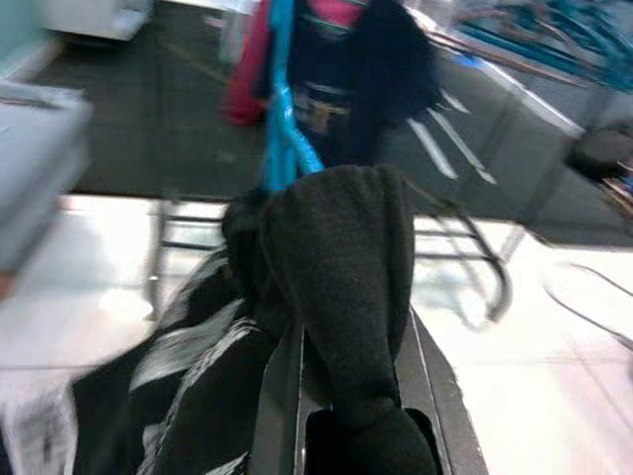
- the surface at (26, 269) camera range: 935 mm
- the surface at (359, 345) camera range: 68 mm
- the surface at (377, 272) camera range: 74 mm
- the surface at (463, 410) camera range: 67 mm
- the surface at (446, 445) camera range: 62 mm
